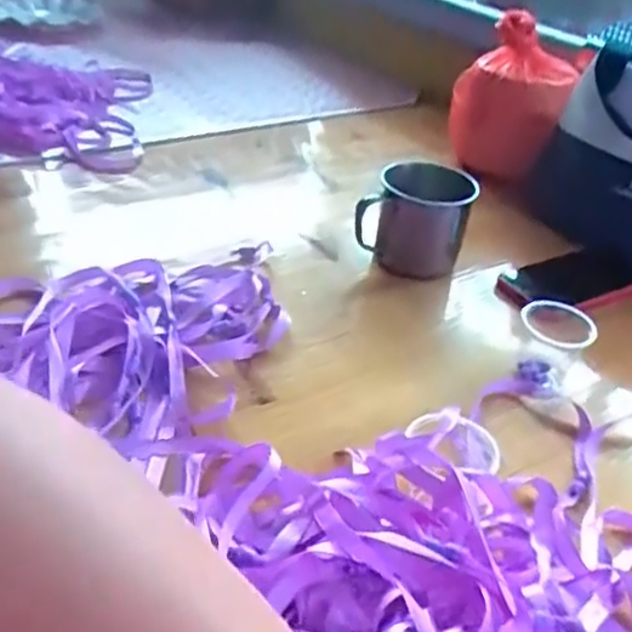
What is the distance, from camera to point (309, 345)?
50.8cm

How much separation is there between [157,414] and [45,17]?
1.163 m

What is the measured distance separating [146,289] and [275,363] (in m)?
0.129

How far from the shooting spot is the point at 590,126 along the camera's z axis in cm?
66.5

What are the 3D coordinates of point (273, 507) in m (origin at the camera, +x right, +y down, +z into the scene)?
(-0.023, 0.105, 0.372)

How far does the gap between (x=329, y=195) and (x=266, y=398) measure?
0.400 metres

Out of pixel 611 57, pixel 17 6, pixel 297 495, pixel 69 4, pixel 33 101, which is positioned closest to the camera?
pixel 297 495

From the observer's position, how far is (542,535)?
1.160 ft

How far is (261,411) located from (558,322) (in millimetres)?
270

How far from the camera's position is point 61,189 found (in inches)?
27.67

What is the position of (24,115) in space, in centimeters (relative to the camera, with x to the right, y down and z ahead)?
(-35.5, -24.4, 82.4)

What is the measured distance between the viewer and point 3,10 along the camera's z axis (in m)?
1.423

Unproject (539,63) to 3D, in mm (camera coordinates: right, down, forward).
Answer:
(254, -287, 775)

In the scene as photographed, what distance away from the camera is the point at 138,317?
0.496 m

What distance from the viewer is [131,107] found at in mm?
939

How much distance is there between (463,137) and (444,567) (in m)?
0.657

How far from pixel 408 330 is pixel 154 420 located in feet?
0.699

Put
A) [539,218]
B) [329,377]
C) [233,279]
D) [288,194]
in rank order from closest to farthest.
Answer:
[329,377], [233,279], [539,218], [288,194]

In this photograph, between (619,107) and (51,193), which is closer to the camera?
(619,107)

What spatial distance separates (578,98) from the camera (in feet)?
2.202

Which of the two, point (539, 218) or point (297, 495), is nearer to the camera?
point (297, 495)

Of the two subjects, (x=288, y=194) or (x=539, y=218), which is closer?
(x=539, y=218)

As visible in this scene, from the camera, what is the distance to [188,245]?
795mm
